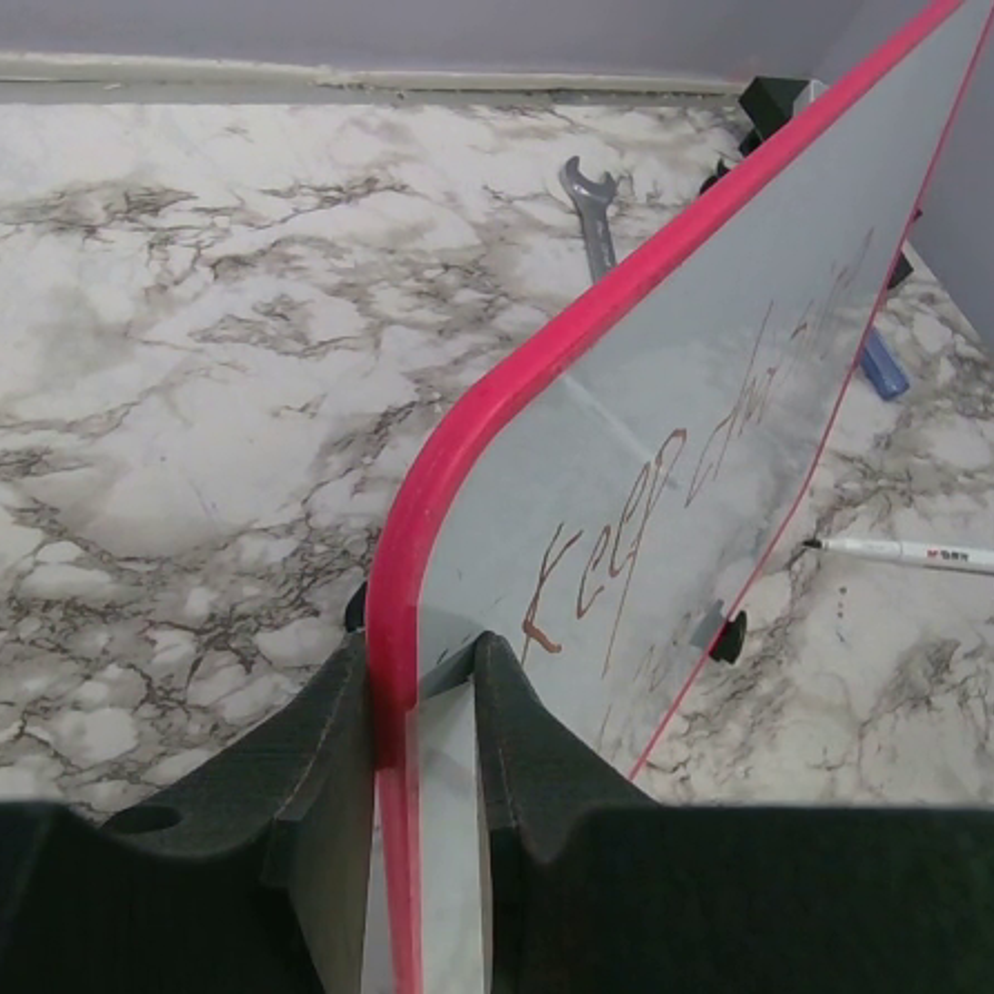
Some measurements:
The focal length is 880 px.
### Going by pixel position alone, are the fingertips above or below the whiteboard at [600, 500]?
Below.

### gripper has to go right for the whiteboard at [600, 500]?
Yes.

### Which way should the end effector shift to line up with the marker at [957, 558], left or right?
Right.

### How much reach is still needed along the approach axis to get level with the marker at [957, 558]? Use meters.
0.130 m.

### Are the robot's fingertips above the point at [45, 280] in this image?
No.

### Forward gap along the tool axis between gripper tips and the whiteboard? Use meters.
0.037 m.

